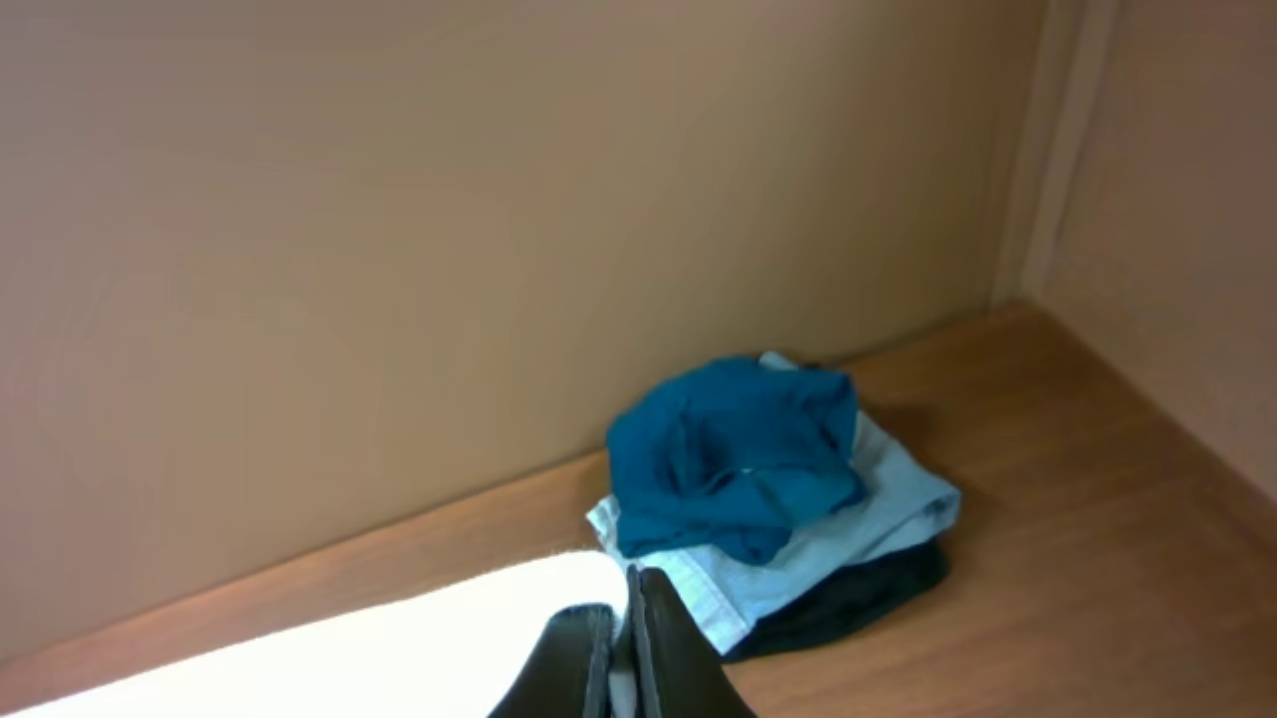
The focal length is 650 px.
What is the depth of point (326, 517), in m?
0.766
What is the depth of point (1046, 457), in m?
0.628
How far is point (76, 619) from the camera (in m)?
0.789
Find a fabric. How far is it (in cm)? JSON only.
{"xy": [866, 589], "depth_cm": 55.4}
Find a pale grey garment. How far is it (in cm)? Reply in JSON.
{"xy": [733, 591], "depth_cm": 56.9}
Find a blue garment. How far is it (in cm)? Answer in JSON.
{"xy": [729, 447], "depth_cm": 61.0}
